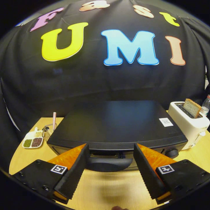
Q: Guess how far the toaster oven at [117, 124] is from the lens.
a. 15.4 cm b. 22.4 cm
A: b
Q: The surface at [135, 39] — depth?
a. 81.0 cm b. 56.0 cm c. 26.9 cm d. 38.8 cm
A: d
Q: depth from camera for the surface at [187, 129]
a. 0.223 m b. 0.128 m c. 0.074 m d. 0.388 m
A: a
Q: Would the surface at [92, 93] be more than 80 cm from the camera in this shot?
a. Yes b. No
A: b
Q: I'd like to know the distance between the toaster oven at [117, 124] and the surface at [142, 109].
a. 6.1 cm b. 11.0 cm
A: b
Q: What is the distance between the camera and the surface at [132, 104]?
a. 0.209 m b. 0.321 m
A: b
